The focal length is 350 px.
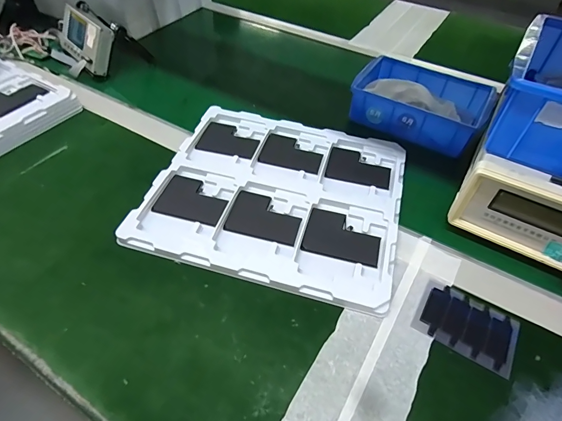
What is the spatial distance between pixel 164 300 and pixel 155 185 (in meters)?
0.17

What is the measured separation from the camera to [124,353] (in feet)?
1.09

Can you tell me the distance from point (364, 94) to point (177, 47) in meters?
0.54

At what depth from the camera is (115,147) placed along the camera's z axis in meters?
0.51

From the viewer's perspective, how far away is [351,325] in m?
0.36

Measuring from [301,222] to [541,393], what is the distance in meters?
0.28

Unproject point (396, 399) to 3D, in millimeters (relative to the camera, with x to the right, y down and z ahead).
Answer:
(104, 170, 317)

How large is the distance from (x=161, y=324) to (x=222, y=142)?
0.29 metres

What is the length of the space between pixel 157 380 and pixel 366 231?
276mm

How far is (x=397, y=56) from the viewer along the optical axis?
73.6 cm

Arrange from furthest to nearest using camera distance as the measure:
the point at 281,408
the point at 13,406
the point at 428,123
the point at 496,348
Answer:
the point at 13,406, the point at 428,123, the point at 496,348, the point at 281,408

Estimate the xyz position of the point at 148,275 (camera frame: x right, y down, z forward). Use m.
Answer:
(-0.148, 0.072, 0.391)

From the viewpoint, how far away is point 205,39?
35.57 inches

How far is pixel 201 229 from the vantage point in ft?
1.40

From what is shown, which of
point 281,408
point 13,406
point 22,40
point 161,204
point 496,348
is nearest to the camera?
point 281,408

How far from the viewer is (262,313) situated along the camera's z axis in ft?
1.20

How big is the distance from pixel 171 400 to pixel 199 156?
12.65 inches

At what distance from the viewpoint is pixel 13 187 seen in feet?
1.52

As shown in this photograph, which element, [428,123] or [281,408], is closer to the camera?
[281,408]

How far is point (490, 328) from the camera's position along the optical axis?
14.17 inches

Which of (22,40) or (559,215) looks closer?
(559,215)

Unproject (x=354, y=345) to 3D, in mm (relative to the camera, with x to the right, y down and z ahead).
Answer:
(73, 133, 347)

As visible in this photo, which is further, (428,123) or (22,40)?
(22,40)
